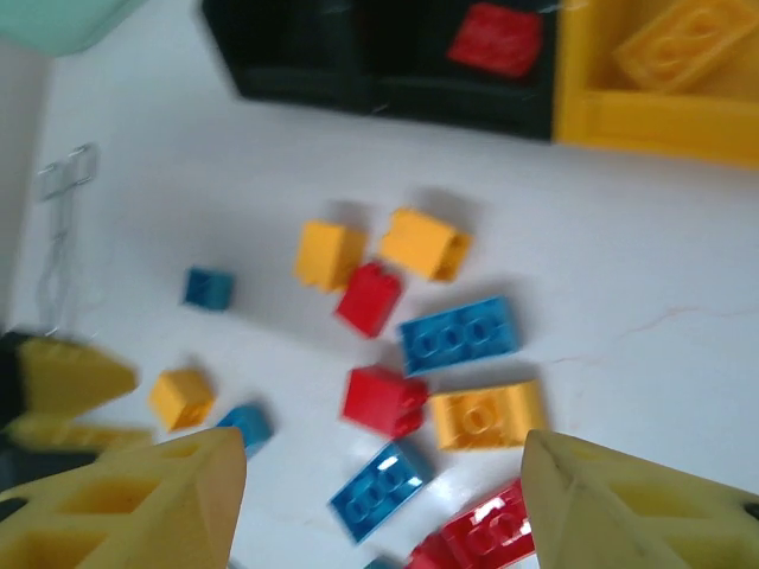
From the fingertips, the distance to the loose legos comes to 18 cm.
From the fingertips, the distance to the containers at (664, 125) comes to 19 cm.
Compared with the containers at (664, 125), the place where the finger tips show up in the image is lower.
